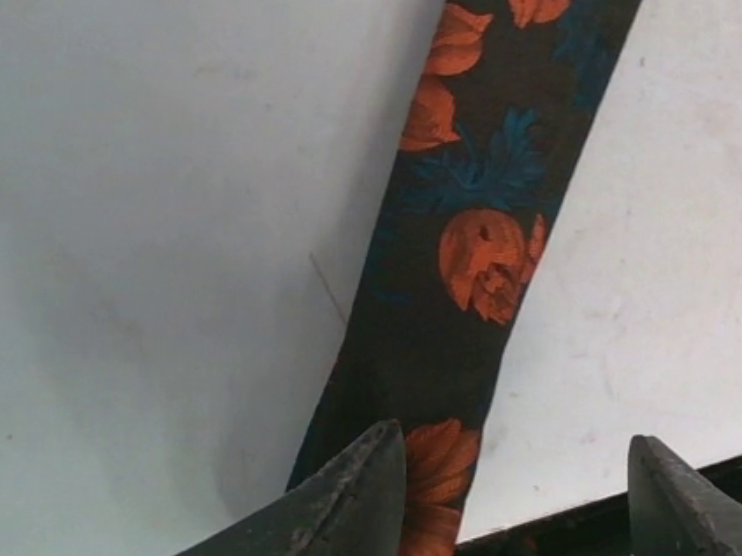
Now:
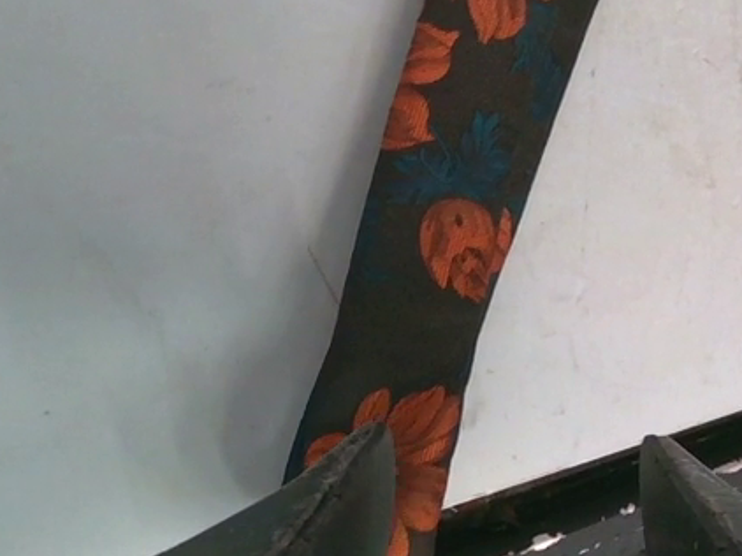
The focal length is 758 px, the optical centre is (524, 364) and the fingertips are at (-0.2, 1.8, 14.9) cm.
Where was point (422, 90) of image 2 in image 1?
[448, 83]
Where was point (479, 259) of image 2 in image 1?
[505, 276]
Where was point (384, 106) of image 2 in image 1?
[404, 97]
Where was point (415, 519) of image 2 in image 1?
out of view
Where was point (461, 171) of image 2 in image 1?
[489, 177]
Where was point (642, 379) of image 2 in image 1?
[682, 404]
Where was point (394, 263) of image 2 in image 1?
[409, 281]
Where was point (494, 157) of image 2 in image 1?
[528, 160]
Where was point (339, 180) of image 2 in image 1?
[348, 180]
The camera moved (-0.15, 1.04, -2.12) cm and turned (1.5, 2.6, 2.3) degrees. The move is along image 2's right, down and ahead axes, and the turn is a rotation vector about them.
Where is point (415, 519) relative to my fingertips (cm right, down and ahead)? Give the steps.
In image 1: out of view, so can't triangulate
Estimated depth ≈ 17.9 cm
Right of the camera = (x - centre x) × depth / focal length = (415 - 524) × 17.9 / 758 = -2.6 cm
Down from the camera = (y - centre y) × depth / focal length = (519 - 364) × 17.9 / 758 = 3.7 cm
From the fingertips = (right, down, depth) - fingertips = (-2.6, 3.7, 17.9) - (-0.2, 1.8, 14.9) = (-2.4, 1.9, 3.0) cm
Between the fingers? no
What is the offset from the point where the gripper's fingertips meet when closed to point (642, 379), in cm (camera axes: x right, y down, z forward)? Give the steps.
In image 1: (682, 404)
Lens distortion: small
With the camera's turn undone = (682, 404) rotated by (-1.5, -2.6, -2.3) degrees = (649, 418)
Shift in y = 418 - 379 = 39 px
Pixels from centre = 418 - 364 = 54 px
Depth = (focal length × move down - pixels from centre × move ahead) / shift = (758 × 1.04 - 54 × (-2.12)) / 39 = (788.32 - (-114.48)) / 39 = 902.8 / 39 = 23.1 cm
Right of the camera = (x - centre x) × depth / focal length = (642 - 524) × 23.1 / 758 = 3.6 cm
Down from the camera = (y - centre y) × depth / focal length = (379 - 364) × 23.1 / 758 = 0.5 cm
From the fingertips = (right, down, depth) - fingertips = (3.6, 0.5, 23.1) - (-0.2, 1.8, 14.9) = (3.8, -1.3, 8.2) cm
Between the fingers? no
